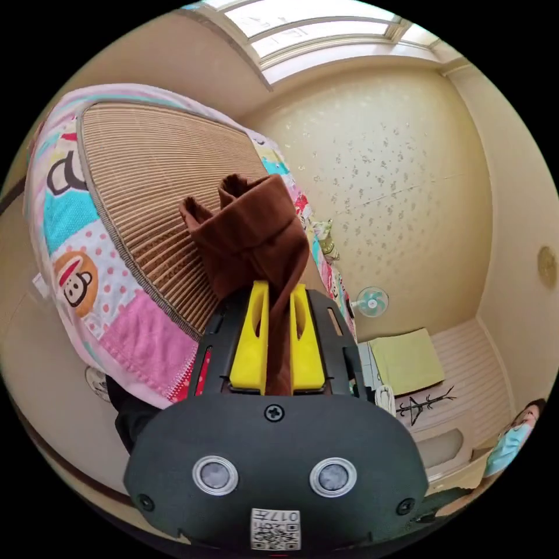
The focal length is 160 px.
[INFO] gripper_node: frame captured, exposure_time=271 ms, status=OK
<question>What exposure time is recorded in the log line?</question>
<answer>The recorded exposure time is 271 ms.</answer>
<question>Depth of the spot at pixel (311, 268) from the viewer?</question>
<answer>About 1.01 meters.</answer>
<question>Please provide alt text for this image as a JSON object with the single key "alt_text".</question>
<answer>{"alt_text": "Fisheye view of a gripper holding a brown cloth item above a bed with a woven mat and colourful bedding."}</answer>
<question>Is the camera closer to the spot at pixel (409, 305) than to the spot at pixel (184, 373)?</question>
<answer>No.</answer>
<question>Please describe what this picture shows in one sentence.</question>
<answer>The picture shows a wide-angle view of a bedroom in which a black gripper grasps a piece of brown fabric over a bed covered with a ribbed mat and cartoon-patterned bedding.</answer>
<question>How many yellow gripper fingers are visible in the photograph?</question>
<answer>There are two yellow gripper fingers visible.</answer>
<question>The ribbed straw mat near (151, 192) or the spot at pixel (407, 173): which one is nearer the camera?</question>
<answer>The ribbed straw mat near (151, 192).</answer>
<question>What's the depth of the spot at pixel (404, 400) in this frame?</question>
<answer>About 1.82 meters.</answer>
